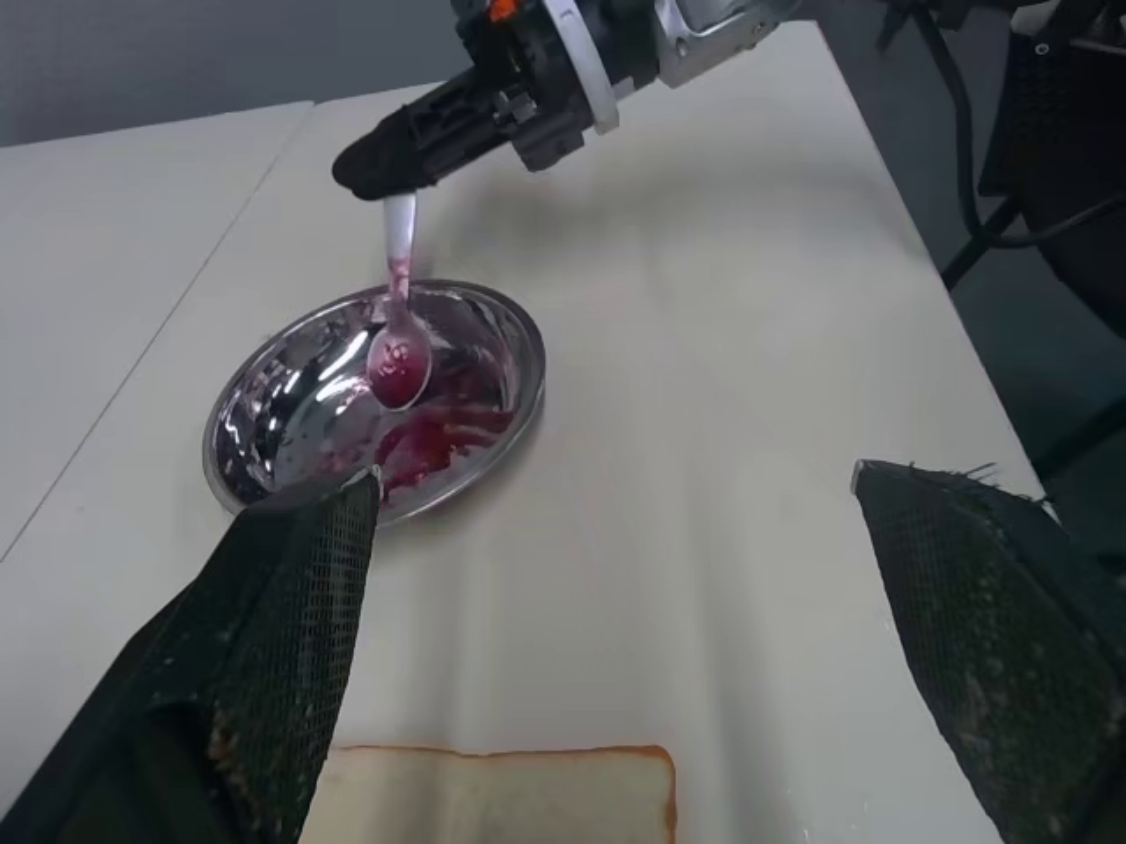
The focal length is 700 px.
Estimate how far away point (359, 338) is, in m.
0.312
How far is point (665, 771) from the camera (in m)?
0.183
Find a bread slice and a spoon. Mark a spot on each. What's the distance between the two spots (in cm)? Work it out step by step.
Bread slice: at (491, 795), depth ≈ 18.5 cm
Spoon: at (396, 308), depth ≈ 30.6 cm
Gap across the image ≈ 15.9 cm
Depth gap = 30.6 − 18.5 = 12.1 cm
Distance = √(gap across the image² + depth gap²) = √(15.9² + 12.1²) = 20.0 cm
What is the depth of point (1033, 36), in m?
0.255
